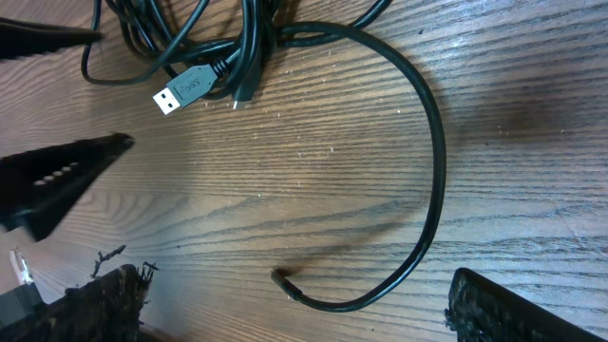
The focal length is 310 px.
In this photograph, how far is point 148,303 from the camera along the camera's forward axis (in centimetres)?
37.9

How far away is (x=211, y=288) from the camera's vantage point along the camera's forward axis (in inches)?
11.37

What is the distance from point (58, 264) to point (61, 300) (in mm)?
612

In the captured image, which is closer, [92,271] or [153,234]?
[153,234]

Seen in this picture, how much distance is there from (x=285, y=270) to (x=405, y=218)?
4.07 inches

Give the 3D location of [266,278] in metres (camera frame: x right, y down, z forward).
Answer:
(-0.027, 0.086, 0.241)

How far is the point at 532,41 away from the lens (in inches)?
4.49

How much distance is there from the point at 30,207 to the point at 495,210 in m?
0.23

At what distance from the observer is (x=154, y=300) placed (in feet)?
1.21

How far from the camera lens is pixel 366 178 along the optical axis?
0.17 metres

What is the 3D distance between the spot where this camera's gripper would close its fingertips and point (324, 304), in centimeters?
11.9

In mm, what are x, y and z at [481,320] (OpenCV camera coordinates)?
(47, 40, 81)

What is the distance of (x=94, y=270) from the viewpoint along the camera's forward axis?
1.462ft

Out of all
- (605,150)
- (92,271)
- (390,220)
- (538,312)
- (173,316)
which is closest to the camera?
(538,312)

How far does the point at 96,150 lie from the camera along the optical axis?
19.4 centimetres

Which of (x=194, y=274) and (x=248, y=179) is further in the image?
(x=194, y=274)

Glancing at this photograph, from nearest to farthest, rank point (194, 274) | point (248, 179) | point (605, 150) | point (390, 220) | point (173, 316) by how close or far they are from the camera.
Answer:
point (605, 150) → point (390, 220) → point (248, 179) → point (194, 274) → point (173, 316)

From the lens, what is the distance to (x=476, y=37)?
123mm

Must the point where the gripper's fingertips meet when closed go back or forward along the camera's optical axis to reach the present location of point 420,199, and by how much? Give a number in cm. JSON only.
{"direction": "forward", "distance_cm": 6.1}

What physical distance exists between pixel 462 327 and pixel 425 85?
9.6 cm

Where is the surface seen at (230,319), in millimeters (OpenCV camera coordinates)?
(-67, 141, 289)

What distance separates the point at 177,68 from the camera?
0.22 meters

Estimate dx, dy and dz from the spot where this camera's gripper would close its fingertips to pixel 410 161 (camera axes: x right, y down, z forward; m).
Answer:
(0.054, -0.039, 0.058)

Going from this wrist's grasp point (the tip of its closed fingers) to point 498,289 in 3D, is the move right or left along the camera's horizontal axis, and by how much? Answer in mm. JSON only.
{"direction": "right", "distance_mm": 50}

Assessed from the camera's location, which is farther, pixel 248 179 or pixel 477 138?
pixel 248 179

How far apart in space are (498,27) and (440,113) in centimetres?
3.9

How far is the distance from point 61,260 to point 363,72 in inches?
23.74
